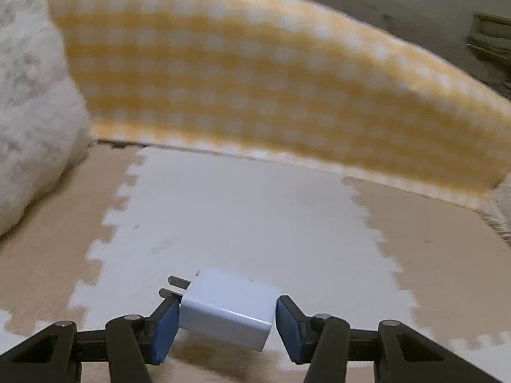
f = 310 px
Estimate, in the real 3D scene, the distance from the small white charger @ [222, 305] to the yellow checked cushion @ [180, 59]. Report lengths in inches. Number only.
Answer: 12
depth from camera for the yellow checked cushion @ [180, 59]
Report lengths in inches. Number only.
Answer: 13
Report the depth value at the small white charger @ [222, 305]. Report lengths in inches. Number only.
Answer: 6
